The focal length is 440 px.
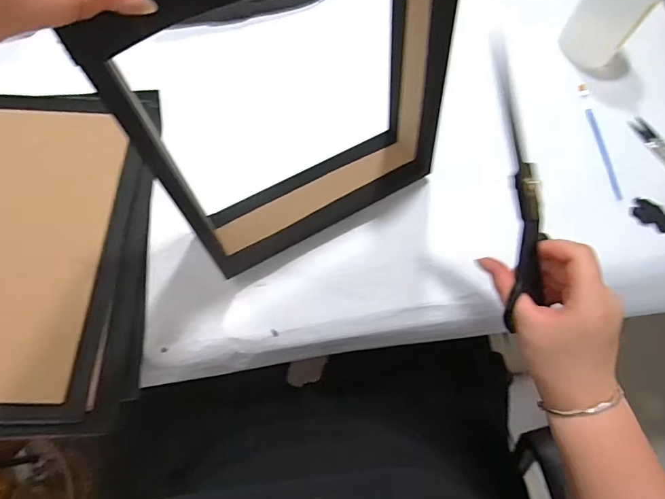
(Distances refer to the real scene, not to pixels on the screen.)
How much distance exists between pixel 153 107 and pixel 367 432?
457 mm

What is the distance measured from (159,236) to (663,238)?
555 mm

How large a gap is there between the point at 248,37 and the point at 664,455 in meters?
1.371

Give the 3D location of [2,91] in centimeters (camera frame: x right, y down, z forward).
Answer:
(-42.2, -20.3, 56.7)

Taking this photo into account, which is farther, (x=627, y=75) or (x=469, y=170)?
(x=627, y=75)

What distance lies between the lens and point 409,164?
0.472 m

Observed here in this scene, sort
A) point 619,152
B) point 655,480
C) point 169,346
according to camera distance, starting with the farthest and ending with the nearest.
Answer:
point 619,152 → point 169,346 → point 655,480

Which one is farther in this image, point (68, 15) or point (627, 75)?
point (627, 75)

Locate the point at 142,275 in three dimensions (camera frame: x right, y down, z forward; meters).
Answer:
(-0.194, 0.025, 0.463)

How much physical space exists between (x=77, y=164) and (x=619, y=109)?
0.684 meters

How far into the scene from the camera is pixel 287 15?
586mm

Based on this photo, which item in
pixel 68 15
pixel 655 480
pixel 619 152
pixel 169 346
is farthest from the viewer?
pixel 619 152

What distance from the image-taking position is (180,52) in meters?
0.543

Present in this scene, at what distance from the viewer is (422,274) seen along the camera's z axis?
18.49 inches

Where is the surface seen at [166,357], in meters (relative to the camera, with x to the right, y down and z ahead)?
(-0.159, 0.103, 0.443)

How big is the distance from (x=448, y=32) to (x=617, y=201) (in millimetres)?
318

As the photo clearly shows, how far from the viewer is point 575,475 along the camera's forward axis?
0.368 metres

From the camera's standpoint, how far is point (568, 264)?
344 mm

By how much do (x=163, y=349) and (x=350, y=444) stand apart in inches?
9.61

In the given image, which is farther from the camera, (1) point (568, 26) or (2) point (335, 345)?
(1) point (568, 26)

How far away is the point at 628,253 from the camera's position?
517 millimetres

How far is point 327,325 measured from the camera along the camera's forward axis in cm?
46.0

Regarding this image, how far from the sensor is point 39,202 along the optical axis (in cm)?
51.9
